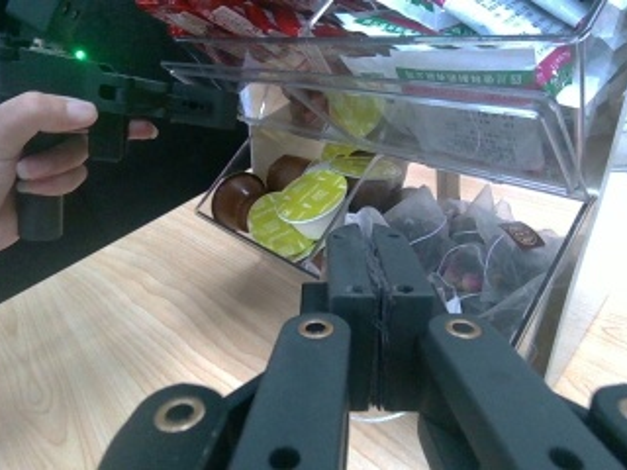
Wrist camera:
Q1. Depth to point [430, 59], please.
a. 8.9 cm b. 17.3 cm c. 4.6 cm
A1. b. 17.3 cm

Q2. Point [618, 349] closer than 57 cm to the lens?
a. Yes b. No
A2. a. Yes

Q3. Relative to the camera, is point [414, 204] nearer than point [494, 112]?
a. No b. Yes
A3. a. No

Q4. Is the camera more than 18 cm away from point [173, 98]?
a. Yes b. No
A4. a. Yes

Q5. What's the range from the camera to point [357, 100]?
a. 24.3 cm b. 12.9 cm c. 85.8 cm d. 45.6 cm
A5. a. 24.3 cm

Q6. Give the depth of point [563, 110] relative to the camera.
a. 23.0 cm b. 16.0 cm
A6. b. 16.0 cm

